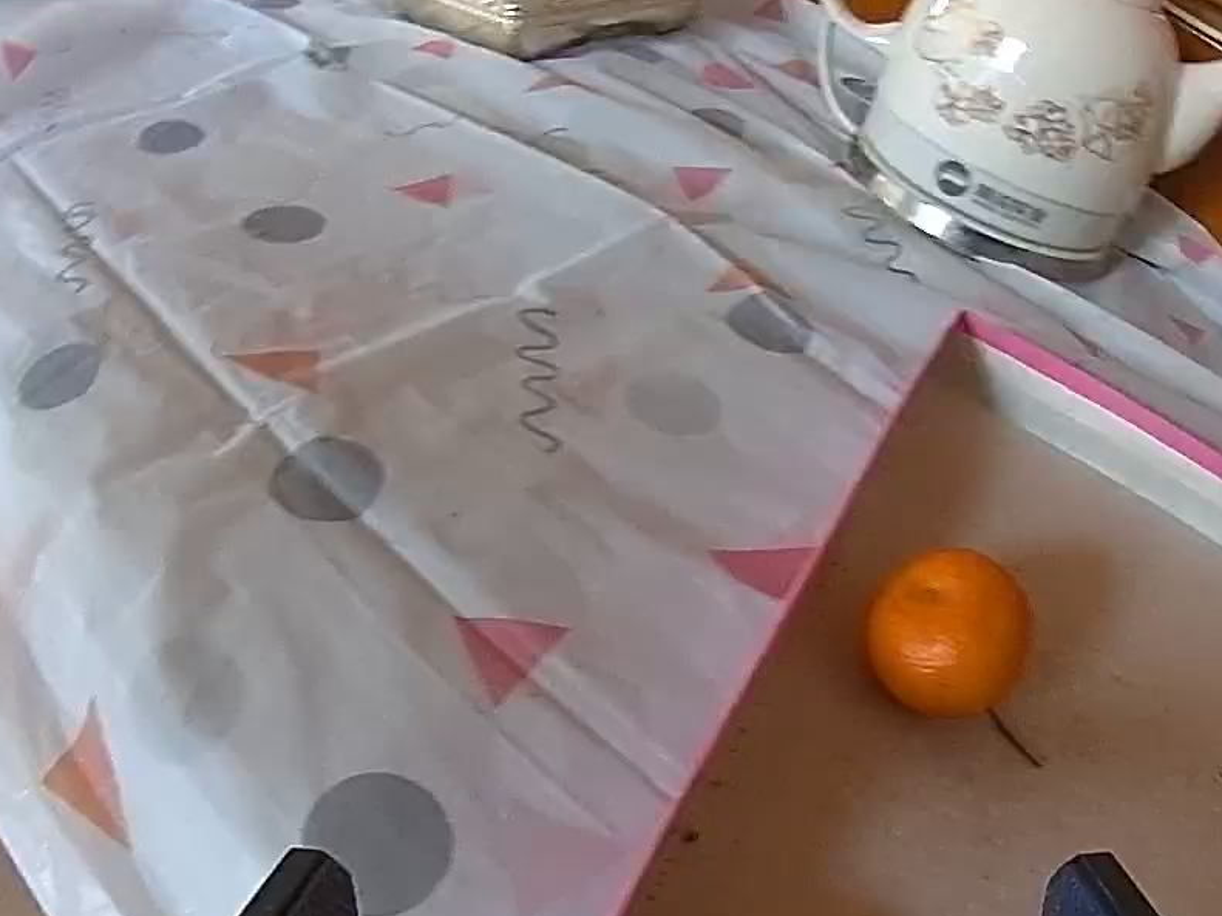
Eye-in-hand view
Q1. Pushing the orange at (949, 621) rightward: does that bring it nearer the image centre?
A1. no

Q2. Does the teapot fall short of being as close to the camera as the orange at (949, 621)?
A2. yes

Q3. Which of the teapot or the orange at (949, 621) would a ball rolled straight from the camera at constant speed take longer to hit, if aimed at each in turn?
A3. the teapot

